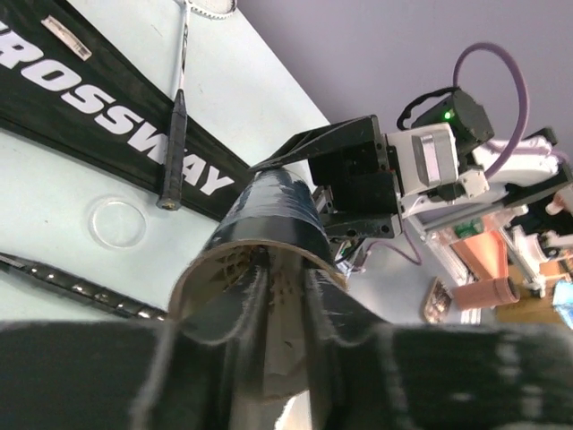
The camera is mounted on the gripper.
Query: Estimate how far the point at (539, 292) lies from the point at (282, 43) in the physical scene.
Result: 128.1in or so.
Query: Which is nearest the camera out of the point at (331, 32) and the point at (55, 79)?
Result: Going with the point at (55, 79).
Query: What is the direct line distance between the point at (55, 79) and the point at (382, 284)?
Result: About 25.6in.
